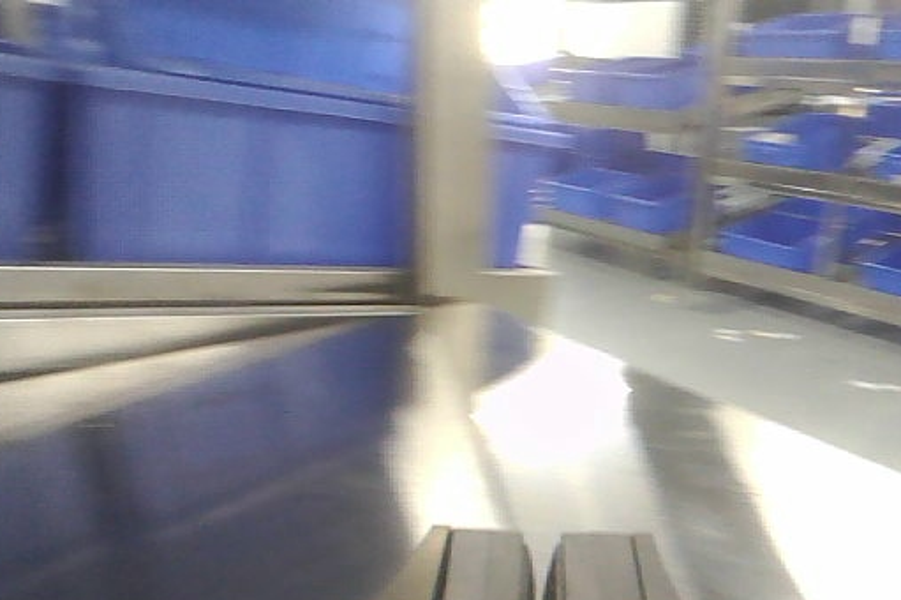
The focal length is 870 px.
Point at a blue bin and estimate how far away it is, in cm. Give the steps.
Pixel: (191, 168)
Endpoints: (70, 164), (410, 169)
Size in pixels = √((410 - 70)² + (169 - 164)²) = 340 px
True size ≈ 27.0 cm
Distance from the camera = focal length × true size / size in pixels = 870 × 27.0 / 340 = 69.1 cm
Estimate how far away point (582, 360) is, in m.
0.661
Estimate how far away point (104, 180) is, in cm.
67.3
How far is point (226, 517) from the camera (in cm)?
41.5
